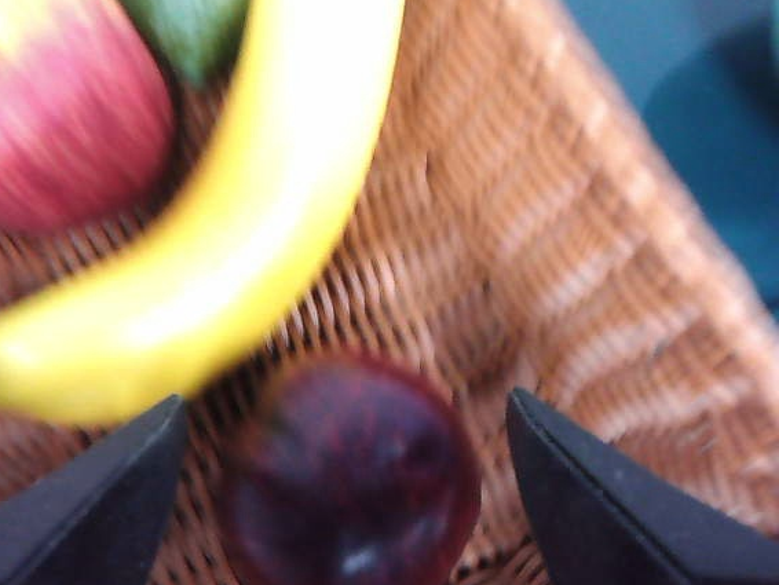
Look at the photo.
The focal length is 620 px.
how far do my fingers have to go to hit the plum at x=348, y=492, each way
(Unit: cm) left: 0.1; down: 1.5; back: 0.6
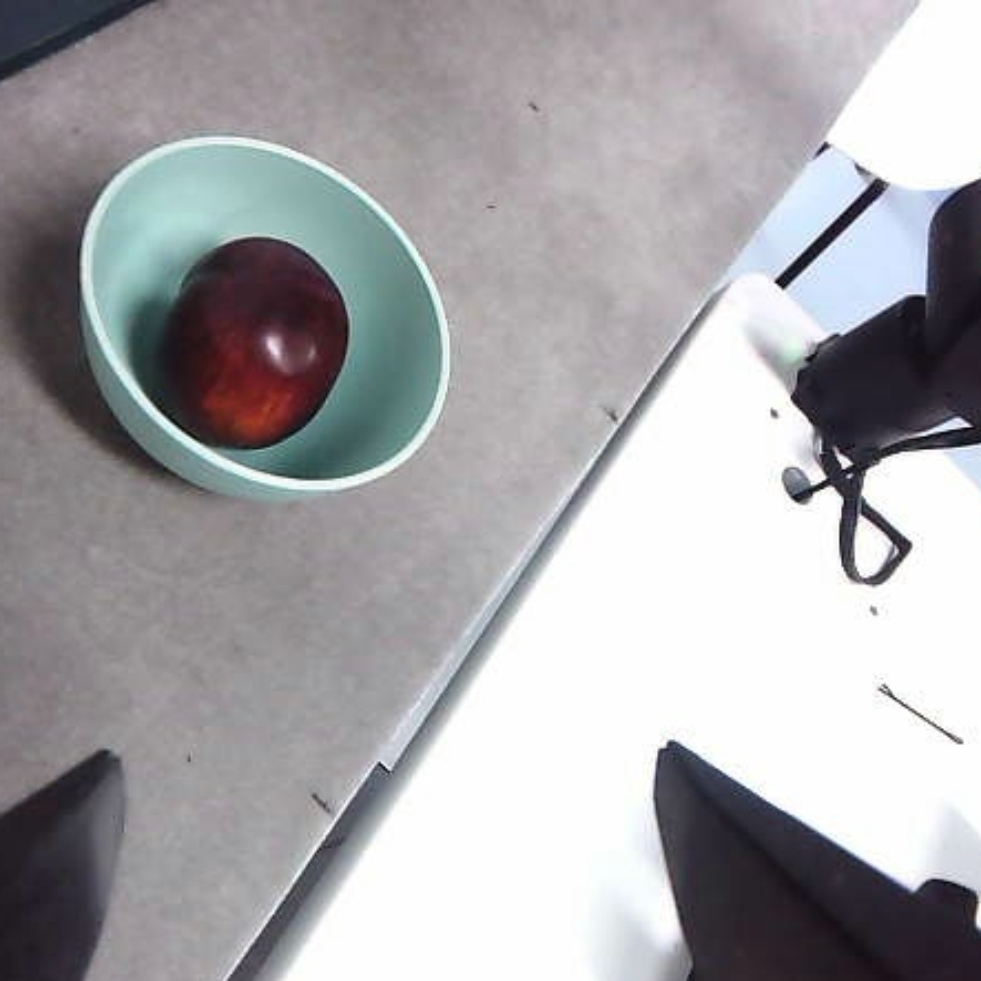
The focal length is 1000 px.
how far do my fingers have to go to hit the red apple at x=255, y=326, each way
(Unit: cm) left: 4.2; up: 2.4; forward: 19.8
